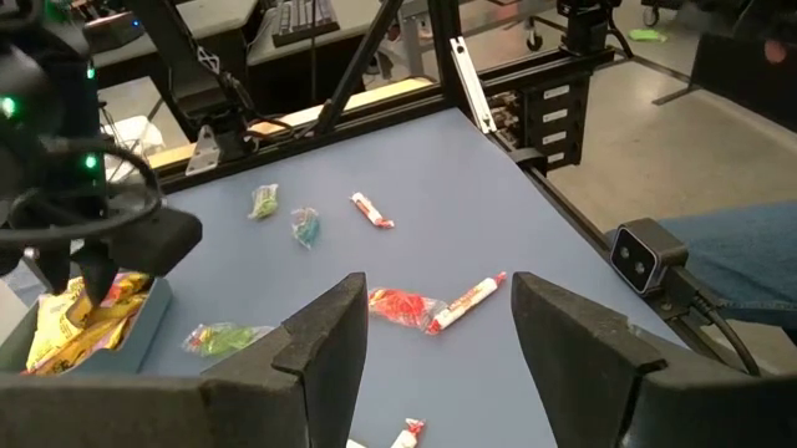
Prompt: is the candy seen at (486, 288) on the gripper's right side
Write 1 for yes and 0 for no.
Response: 1

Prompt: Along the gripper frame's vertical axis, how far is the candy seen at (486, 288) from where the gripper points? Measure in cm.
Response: down: 11.2 centimetres

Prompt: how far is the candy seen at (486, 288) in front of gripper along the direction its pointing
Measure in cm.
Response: 21.4 centimetres

